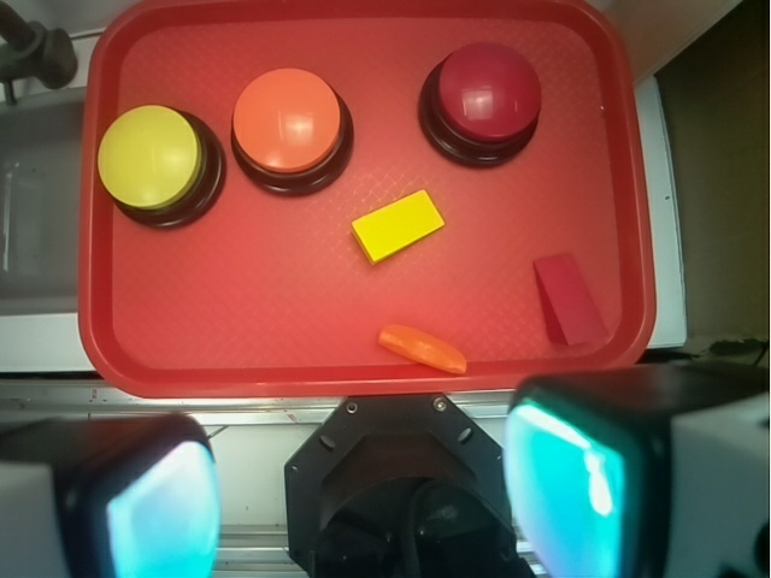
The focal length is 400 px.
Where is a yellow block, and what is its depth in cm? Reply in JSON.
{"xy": [392, 228], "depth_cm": 26.9}
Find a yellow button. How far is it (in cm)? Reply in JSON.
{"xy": [151, 147], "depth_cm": 25.3}
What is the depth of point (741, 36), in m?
0.223
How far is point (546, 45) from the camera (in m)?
0.300
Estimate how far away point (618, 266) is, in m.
0.292
